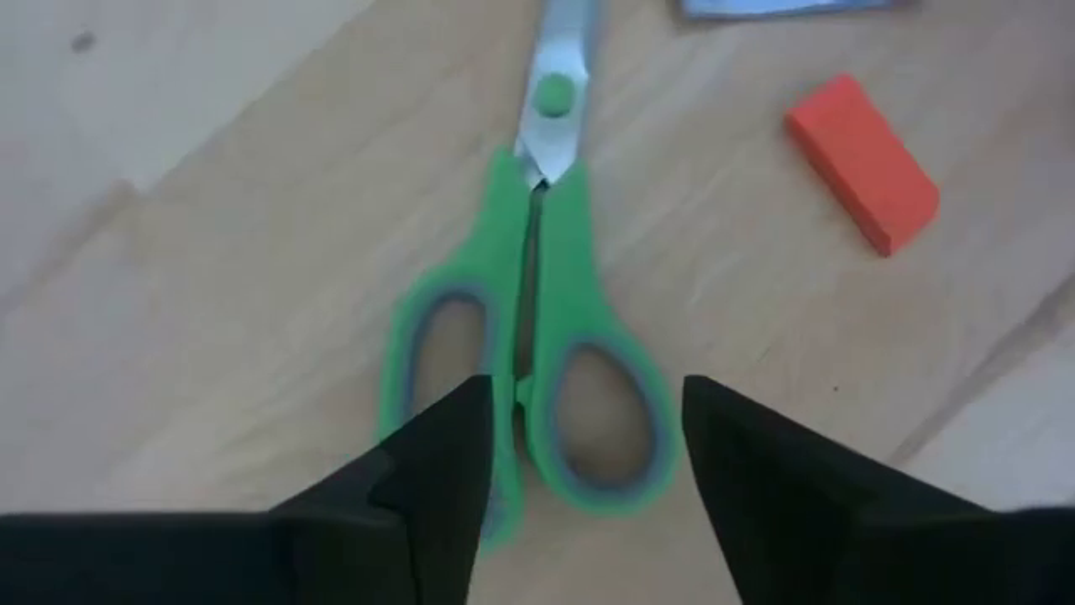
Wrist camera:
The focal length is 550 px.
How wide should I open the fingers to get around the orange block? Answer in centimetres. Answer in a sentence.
That'd be about 2.2 cm.
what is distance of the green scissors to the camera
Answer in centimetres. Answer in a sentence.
It's about 13.4 cm away.
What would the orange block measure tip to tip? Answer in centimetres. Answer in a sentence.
That's around 4.8 cm.
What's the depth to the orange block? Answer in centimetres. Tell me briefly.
Approximately 14.6 cm.
